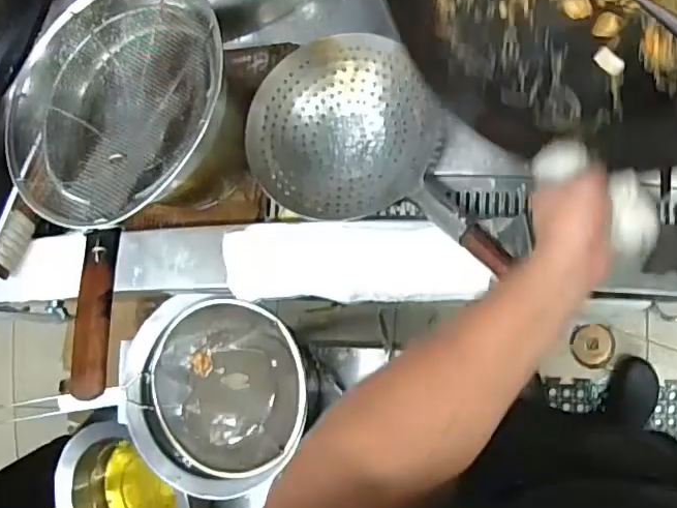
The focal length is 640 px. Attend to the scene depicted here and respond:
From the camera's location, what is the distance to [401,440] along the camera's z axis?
0.389 metres

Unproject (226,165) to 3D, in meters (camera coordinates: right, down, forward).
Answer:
(-0.134, -0.106, 0.737)

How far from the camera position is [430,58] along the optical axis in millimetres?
608

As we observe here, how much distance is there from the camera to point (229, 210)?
2.703 feet

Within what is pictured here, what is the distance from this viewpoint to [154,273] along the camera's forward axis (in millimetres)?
778

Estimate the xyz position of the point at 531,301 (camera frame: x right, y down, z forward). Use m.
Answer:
(0.141, 0.034, 0.452)

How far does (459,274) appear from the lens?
72.3cm

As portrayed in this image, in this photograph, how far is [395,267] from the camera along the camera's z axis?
28.28 inches

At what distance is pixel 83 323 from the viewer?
57.6 cm

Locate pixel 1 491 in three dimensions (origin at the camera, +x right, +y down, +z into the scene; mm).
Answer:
(-729, 420, 1121)

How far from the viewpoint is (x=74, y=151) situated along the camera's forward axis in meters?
0.682

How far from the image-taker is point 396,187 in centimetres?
75.2
